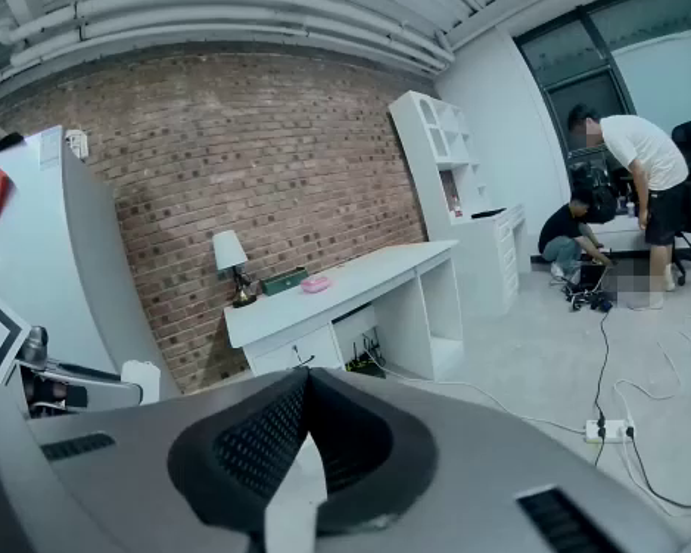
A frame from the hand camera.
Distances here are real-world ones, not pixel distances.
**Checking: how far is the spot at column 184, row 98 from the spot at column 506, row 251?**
2.63 m

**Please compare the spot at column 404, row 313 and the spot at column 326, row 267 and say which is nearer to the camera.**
The spot at column 404, row 313

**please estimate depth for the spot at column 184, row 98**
0.89 m

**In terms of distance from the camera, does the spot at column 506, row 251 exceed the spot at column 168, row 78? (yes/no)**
Yes

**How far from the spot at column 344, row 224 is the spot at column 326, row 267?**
0.35 m

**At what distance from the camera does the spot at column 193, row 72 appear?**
0.89 m

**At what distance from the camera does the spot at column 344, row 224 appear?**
1.61 m

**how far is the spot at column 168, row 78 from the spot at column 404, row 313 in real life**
2.12 m

